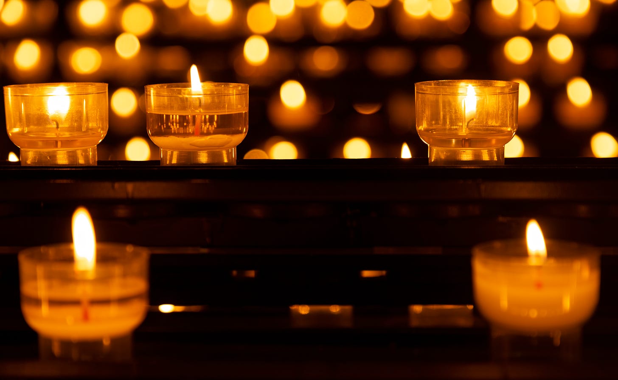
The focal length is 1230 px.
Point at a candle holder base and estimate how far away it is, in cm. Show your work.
Position in the image: (87, 350)
Opposite edges: (39, 350), (130, 350)
Size in the image = 130 − 39 = 91 px
Actual size ≈ 3.8 cm
Depth = focal length × actual size / size in the image = 1230 × 3.8 / 91 = 51.4 cm
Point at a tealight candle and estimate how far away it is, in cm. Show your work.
Position in the image: (84, 294)
Opposite edges: (75, 211), (97, 358)
Size in the image = √((97 − 75)² + (358 − 211)²) = 149 px
Actual size ≈ 6.1 cm
Depth = focal length × actual size / size in the image = 1230 × 6.1 / 149 = 50.4 cm
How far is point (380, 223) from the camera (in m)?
0.629
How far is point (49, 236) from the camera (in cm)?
63.3
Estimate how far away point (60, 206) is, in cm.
63.9
